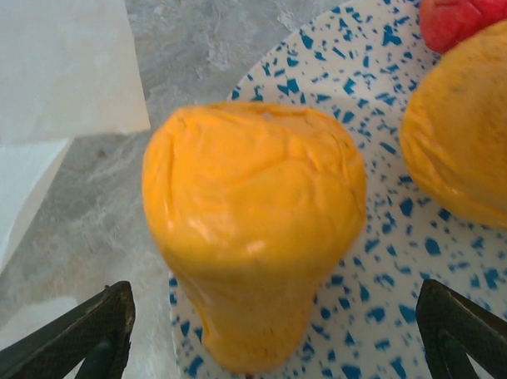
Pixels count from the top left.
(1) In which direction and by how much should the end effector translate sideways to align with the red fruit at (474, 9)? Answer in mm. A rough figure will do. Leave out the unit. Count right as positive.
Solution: 66
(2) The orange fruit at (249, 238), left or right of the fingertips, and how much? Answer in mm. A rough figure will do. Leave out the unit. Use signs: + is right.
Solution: -6
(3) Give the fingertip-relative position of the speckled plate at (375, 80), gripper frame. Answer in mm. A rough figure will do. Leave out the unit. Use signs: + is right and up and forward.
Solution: [45, 49, 82]
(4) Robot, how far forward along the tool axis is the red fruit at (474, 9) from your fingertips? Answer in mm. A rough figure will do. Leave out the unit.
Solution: 52
